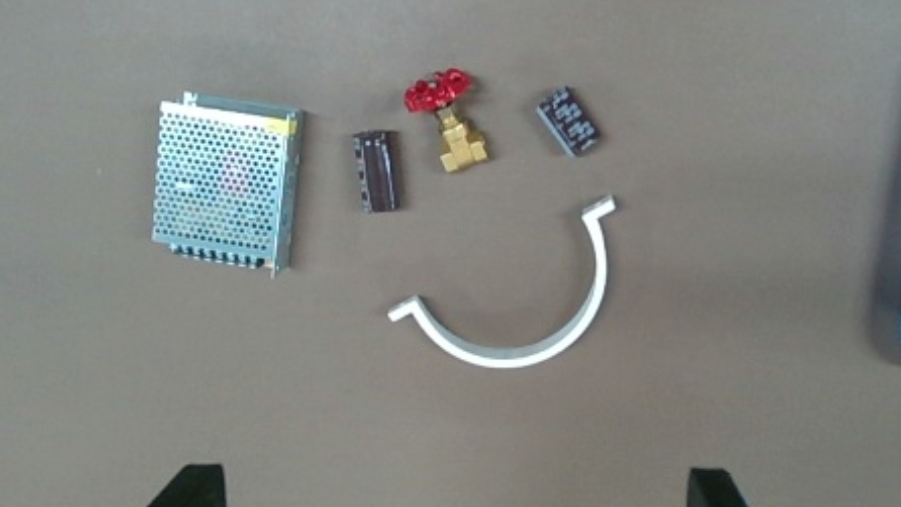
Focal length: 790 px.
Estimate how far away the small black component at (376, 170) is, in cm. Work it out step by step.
Real size ≈ 6.1 cm
Endpoints: (372, 132), (381, 211)
Apparent size = √((381 − 372)² + (211 − 132)²) = 80 px
Depth = focal length × real size ÷ apparent size = 790 × 6.1 ÷ 80 = 60.2 cm
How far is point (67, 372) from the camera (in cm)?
67.4
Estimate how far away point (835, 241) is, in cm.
61.8
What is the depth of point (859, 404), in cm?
64.1
